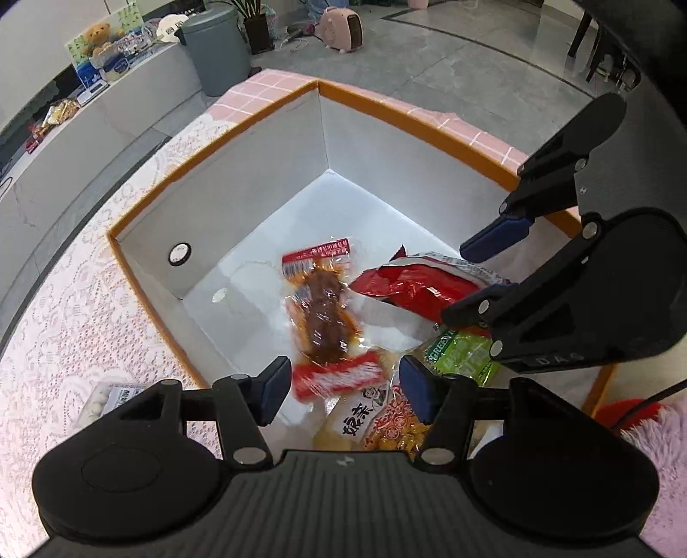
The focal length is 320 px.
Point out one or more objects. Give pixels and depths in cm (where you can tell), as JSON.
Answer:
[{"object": "lace cloth", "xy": [65, 309]}, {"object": "green pack", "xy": [462, 354]}, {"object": "small white pack", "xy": [112, 397], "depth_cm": 21.5}, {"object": "yellow-orange pack", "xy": [387, 423], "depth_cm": 18.5}, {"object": "red foil bag", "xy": [417, 288], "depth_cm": 19.4}, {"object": "grey bin", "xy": [217, 47], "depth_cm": 95.2}]

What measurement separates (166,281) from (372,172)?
0.683 feet

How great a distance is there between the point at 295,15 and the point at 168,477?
2.284 metres

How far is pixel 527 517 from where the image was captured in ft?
0.123

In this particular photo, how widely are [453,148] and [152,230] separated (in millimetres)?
226

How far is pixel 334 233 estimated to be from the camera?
27.3 cm

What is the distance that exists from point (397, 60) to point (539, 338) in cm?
153.7

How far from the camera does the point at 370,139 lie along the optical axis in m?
0.249

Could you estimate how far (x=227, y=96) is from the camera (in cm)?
41.3

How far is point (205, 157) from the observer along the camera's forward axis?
0.206 metres

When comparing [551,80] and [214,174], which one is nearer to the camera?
[214,174]

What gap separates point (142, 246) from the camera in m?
0.208

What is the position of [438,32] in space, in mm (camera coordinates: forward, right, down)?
(1397, 553, -1510)

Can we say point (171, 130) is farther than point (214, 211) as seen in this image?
Yes

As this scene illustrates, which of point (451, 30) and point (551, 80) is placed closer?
point (551, 80)

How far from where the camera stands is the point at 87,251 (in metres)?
0.297

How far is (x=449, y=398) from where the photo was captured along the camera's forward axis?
0.084 m

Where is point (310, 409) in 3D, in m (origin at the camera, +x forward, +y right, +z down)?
(0.207, -0.024, 0.085)
